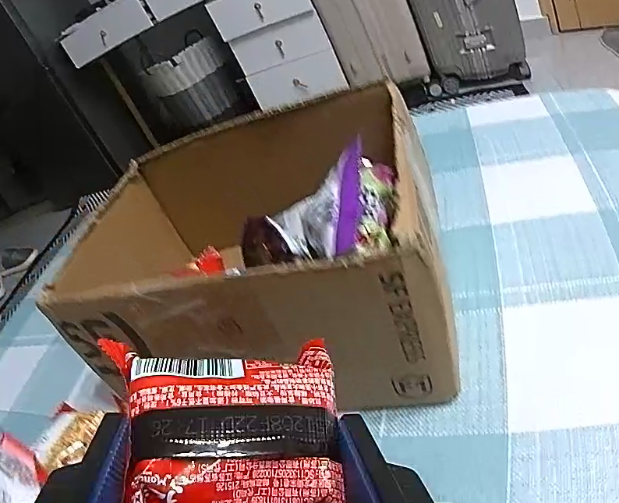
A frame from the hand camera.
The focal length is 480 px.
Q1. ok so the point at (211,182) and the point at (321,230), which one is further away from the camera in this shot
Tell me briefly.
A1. That's the point at (211,182).

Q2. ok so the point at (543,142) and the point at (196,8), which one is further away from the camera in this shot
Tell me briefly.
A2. That's the point at (196,8).

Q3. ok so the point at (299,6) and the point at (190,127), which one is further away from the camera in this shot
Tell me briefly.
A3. That's the point at (190,127).

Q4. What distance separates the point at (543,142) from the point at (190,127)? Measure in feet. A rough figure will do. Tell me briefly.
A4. Close to 6 ft.

